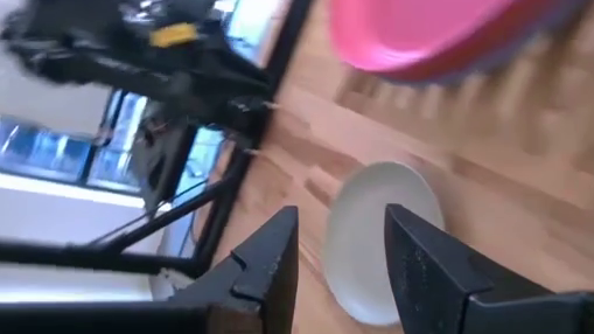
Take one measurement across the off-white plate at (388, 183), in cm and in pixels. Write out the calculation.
Actual size ≈ 19.8 cm
Edge pixels: (343, 308), (411, 168)
Apparent size = √((411 − 343)² + (308 − 168)²) = 156 px
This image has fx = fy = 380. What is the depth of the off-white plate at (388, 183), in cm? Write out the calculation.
Distance from the camera = focal length × actual size / apparent size = 380 × 19.8 / 156 = 48.2 cm
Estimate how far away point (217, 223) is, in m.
0.869
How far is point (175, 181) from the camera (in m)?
1.146
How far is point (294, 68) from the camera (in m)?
0.779
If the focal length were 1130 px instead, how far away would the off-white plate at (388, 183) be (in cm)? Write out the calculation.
Distance from the camera = focal length × actual size / apparent size = 1130 × 19.8 / 156 = 143.4 cm
